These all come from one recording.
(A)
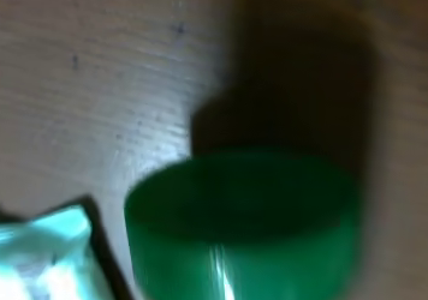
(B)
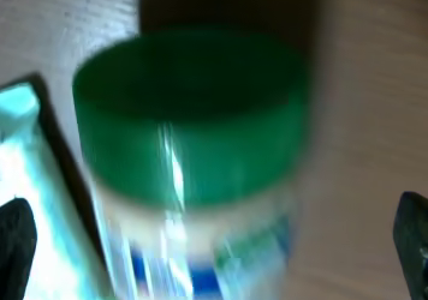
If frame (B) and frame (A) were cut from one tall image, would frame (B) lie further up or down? down
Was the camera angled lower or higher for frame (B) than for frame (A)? lower
